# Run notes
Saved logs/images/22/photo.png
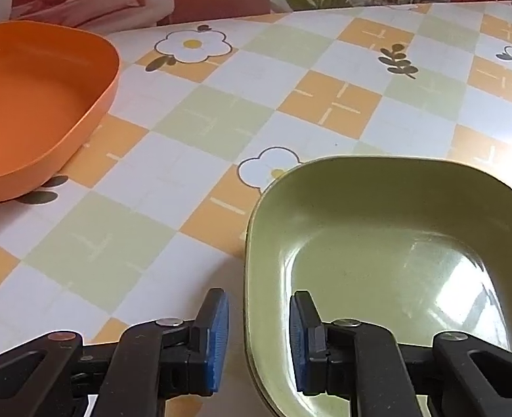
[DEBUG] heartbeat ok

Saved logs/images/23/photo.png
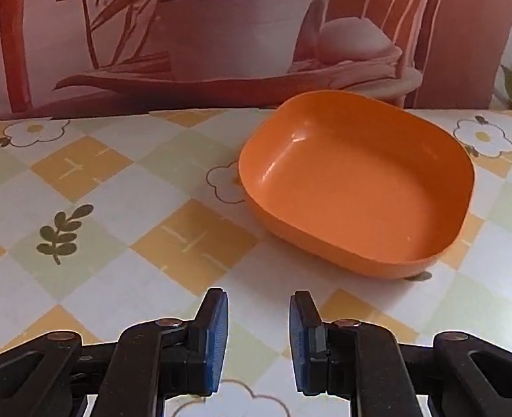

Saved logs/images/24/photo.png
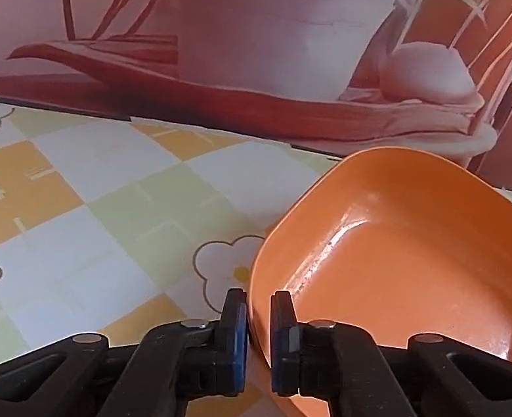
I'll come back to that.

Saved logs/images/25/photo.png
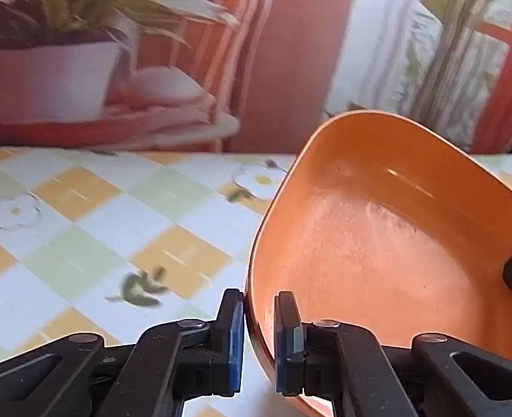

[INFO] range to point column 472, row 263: 0.221 metres
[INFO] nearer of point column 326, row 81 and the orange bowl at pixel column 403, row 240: The orange bowl at pixel column 403, row 240
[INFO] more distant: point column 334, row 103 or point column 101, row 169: Point column 334, row 103
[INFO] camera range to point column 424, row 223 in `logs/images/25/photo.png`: 0.227 metres
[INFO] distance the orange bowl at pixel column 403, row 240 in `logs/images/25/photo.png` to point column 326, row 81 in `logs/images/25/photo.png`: 0.417 metres
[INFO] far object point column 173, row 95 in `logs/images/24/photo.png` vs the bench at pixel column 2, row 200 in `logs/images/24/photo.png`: Point column 173, row 95 in `logs/images/24/photo.png`
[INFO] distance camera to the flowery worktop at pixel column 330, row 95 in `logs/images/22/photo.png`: 0.331 metres
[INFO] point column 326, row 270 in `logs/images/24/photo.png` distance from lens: 0.200 metres
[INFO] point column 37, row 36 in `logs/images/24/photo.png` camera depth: 0.267 metres
